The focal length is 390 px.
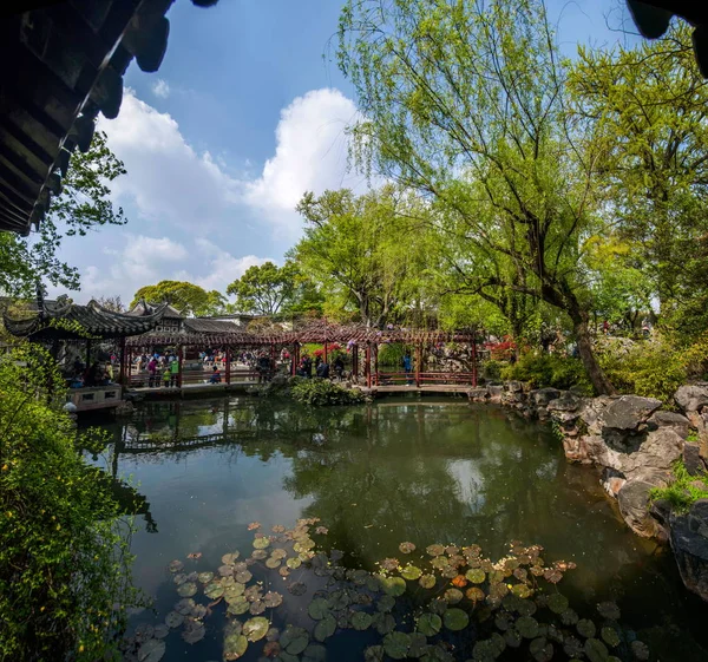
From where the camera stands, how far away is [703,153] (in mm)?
8453

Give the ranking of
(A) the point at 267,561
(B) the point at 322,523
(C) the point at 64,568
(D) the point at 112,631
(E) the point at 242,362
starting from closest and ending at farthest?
(C) the point at 64,568 → (D) the point at 112,631 → (A) the point at 267,561 → (B) the point at 322,523 → (E) the point at 242,362

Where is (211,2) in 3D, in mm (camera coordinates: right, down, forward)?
(-419, -966, 1152)

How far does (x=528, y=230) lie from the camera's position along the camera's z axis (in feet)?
25.8

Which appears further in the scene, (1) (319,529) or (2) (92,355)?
(2) (92,355)

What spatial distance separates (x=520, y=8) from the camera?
5.86 metres

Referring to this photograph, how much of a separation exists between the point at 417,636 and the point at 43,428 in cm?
333

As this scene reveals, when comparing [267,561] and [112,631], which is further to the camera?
[267,561]

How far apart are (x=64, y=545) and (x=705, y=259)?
8701mm

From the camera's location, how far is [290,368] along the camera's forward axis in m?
19.2

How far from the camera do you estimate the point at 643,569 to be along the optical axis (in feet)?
13.6

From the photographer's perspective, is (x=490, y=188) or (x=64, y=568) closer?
(x=64, y=568)

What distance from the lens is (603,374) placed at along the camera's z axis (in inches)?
324

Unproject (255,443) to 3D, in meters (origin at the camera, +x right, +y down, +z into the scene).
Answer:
(-2.37, 2.69, 9.40)

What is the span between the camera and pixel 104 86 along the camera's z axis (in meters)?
1.54

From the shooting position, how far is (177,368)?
1641 cm

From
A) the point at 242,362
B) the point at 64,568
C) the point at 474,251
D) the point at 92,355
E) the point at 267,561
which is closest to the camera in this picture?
the point at 64,568

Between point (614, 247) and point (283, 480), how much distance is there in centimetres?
916

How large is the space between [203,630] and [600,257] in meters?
11.6

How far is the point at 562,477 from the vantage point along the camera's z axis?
6883 mm

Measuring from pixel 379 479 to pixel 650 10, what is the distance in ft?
22.3

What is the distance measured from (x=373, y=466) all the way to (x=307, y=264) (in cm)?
1443

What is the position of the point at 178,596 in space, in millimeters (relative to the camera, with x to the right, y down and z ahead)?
(-1675, 2538, 3742)
